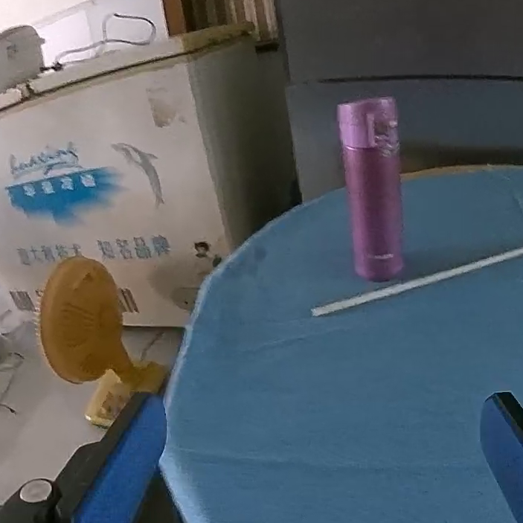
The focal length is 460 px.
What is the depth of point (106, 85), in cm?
95.5
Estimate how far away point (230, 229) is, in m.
1.157
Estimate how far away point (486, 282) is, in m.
0.521
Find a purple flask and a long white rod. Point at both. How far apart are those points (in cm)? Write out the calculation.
Purple flask: pixel (371, 190), depth ≈ 48.8 cm
Long white rod: pixel (475, 265), depth ≈ 55.0 cm
Gap across the image ≈ 16.0 cm
Depth gap = 55.0 - 48.8 = 6.2 cm
Straight-line distance = sqrt(gap across the image^2 + depth gap^2) = sqrt(16.0^2 + 6.2^2) = 17.2 cm
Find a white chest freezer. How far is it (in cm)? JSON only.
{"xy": [83, 181], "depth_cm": 111.5}
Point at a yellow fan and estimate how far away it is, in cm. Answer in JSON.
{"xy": [83, 330], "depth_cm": 103.2}
